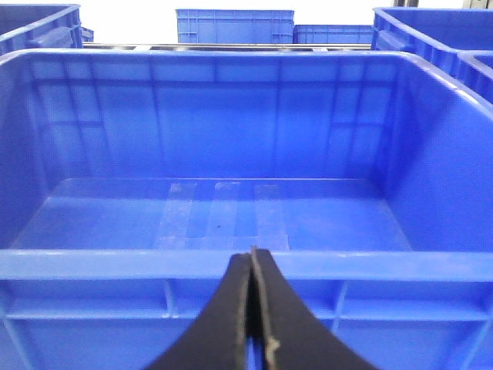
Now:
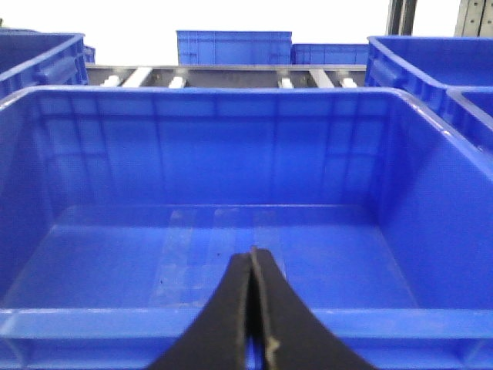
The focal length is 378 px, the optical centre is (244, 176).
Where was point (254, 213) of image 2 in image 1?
[256, 185]
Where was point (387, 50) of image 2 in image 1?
[393, 19]
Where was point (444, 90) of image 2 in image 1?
[455, 54]
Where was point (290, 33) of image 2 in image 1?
[292, 12]
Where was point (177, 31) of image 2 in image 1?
[177, 10]
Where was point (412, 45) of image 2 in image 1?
[419, 15]
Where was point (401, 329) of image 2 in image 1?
[421, 275]
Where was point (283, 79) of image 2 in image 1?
hidden
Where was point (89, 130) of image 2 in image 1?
[84, 97]
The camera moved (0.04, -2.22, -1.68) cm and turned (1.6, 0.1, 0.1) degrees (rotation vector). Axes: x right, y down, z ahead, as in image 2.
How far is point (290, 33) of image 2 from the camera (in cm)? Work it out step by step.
In image 1: (292, 12)
Lens distortion: small
Corrected for the turn = (292, 12) rotated by (-1.6, -0.1, -0.1) degrees = (291, 24)
Disparity in y = 24 - 33 = -9 px, too small to triangulate
Estimated depth ~ 145.5 cm
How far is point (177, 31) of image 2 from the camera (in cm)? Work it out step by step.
In image 1: (177, 10)
Lens distortion: small
Corrected for the turn = (177, 10) rotated by (-1.6, -0.1, -0.1) degrees = (177, 23)
Disparity in y = 23 - 31 = -8 px, too small to triangulate
Estimated depth ~ 142.4 cm
